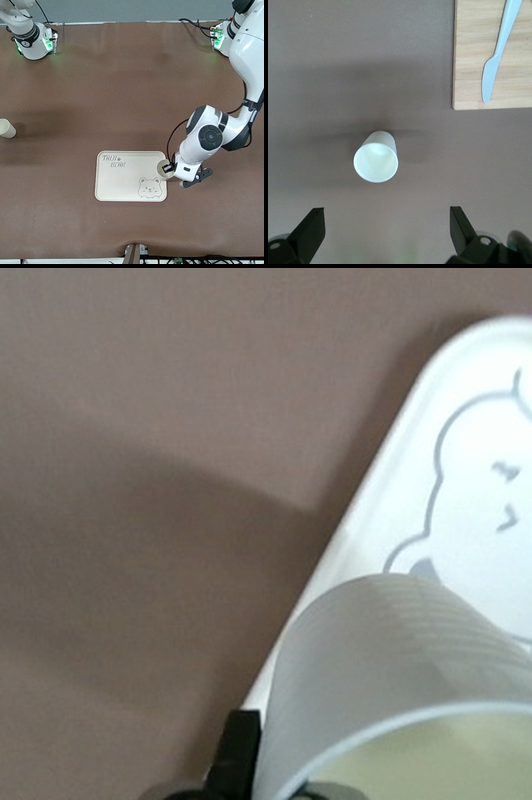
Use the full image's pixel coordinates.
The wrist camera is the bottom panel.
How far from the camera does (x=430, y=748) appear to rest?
196 mm

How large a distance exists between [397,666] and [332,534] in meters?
0.111

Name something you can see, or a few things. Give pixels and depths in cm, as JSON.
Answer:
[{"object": "cup", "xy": [453, 767], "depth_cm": 19.0}]

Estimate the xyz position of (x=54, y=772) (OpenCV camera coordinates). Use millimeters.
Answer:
(-69, 78, 244)

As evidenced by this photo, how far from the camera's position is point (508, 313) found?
224mm

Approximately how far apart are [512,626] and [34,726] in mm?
162

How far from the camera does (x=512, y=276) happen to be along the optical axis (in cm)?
22.2

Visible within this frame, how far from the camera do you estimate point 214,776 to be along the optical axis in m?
0.136

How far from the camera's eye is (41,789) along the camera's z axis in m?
0.244

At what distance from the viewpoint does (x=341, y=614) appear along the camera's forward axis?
173mm

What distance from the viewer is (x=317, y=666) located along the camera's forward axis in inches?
5.81

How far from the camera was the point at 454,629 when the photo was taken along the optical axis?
15.1 centimetres

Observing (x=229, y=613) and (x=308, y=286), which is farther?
(x=229, y=613)

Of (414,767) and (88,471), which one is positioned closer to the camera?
(414,767)

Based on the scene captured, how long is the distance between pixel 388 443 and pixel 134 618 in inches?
3.84

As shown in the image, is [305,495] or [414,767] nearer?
[414,767]

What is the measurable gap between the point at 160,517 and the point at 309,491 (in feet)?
0.156

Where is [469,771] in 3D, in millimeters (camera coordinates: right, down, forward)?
(53, 62, 187)
